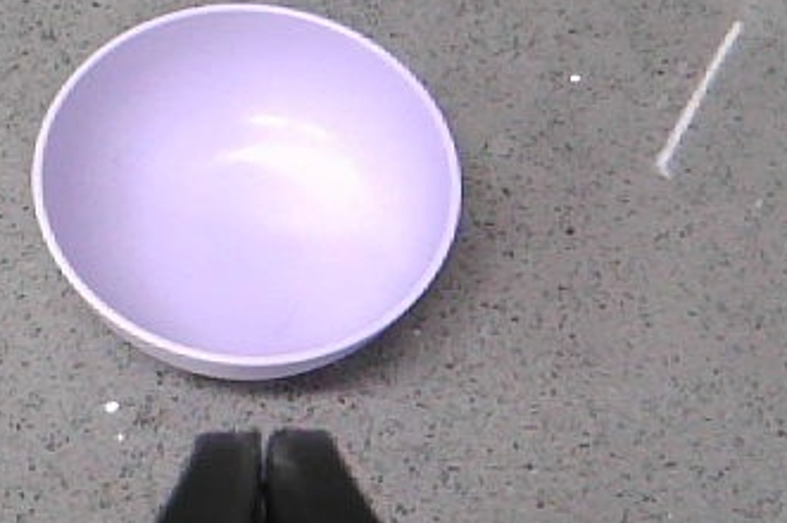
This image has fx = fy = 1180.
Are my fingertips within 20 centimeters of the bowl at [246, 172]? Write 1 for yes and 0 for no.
0

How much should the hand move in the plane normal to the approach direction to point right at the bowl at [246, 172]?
left by 0.4 centimeters; down by 6.1 centimeters

